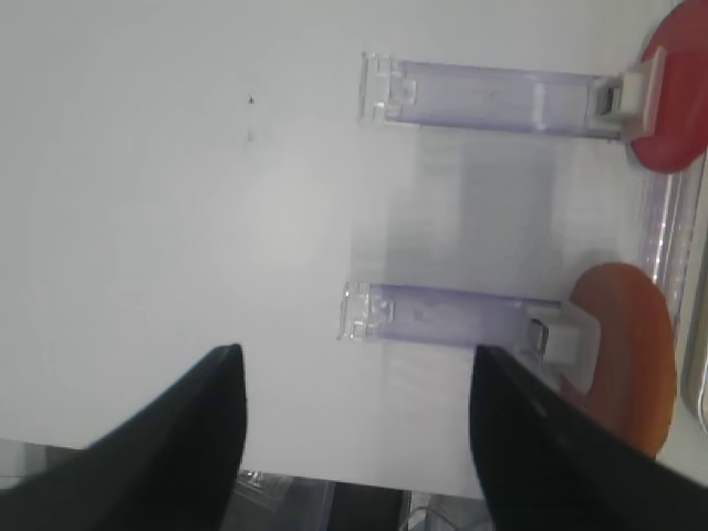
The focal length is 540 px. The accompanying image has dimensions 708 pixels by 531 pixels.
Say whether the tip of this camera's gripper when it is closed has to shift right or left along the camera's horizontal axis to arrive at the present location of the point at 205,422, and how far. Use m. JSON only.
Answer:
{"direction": "left", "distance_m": 0.026}

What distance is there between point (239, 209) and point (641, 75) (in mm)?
222

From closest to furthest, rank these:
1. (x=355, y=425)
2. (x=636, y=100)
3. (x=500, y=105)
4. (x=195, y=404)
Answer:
(x=195, y=404) → (x=636, y=100) → (x=500, y=105) → (x=355, y=425)

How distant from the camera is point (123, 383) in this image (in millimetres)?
336

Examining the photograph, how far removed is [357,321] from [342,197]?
0.074 metres

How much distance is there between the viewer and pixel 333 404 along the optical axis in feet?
1.081

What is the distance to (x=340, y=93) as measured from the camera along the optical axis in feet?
1.016

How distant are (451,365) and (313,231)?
0.375 ft

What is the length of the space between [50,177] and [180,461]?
0.980ft

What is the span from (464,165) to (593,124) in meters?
0.073

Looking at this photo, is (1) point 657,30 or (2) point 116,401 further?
(2) point 116,401

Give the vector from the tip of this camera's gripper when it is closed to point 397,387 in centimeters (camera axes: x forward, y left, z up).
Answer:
(20.5, -2.4, -6.0)

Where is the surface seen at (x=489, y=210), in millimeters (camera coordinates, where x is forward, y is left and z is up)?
(313, -77, 17)

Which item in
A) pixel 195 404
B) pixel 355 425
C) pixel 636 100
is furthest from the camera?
pixel 355 425

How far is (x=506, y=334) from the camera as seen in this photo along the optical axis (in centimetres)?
31.8

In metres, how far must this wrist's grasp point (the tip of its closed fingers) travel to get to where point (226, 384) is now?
0.031

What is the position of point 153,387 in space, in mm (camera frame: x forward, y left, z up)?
(335, 124, -90)

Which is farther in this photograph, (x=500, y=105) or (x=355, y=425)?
(x=355, y=425)

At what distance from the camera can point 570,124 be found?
0.998ft

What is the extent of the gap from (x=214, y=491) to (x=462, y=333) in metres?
0.239

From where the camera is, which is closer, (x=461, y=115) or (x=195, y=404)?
(x=195, y=404)

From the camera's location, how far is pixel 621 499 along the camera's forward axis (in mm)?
64

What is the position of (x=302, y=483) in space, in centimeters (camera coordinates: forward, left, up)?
(34.5, 3.3, -15.4)

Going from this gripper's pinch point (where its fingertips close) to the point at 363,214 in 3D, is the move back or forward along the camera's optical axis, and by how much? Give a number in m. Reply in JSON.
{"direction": "forward", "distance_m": 0.195}

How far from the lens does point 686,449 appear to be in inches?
12.65

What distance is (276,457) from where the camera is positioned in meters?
0.335

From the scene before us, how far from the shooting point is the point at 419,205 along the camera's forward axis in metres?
0.314
